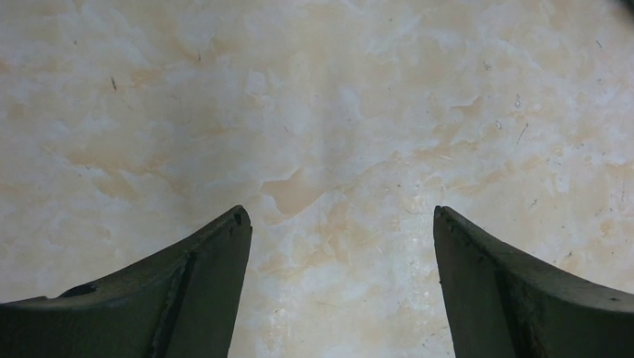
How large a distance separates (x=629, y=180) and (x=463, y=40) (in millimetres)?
187

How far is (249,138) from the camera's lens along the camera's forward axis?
0.273m

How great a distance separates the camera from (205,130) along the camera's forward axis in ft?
0.882

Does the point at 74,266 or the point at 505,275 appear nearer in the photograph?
the point at 505,275

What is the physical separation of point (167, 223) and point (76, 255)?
5.8 cm

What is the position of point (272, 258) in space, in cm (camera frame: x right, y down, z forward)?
(-3.0, 5.4, 27.8)

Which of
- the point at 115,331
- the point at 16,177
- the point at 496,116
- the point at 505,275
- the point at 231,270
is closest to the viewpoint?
the point at 115,331

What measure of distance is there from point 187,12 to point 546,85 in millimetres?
274

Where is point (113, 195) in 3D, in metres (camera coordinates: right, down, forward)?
(-0.130, 0.010, 0.263)

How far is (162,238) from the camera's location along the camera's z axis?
26.8cm

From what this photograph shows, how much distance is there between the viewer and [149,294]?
7.5 cm

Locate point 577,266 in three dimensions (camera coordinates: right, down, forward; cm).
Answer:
(21.2, 7.1, 31.1)

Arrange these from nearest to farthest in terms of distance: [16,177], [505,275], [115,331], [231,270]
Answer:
[115,331] < [505,275] < [231,270] < [16,177]

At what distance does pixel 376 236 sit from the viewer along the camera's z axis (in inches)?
11.32

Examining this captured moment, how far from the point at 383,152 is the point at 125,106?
6.91 inches

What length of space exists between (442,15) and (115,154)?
250 mm

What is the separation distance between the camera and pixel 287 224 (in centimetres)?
27.8

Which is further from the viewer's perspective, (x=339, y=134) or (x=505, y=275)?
(x=339, y=134)

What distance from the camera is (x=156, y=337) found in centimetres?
7.7

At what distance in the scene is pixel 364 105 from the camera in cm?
28.3

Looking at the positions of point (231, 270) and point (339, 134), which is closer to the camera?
point (231, 270)

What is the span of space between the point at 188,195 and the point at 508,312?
22.5cm

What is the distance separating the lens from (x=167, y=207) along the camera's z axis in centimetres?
26.8
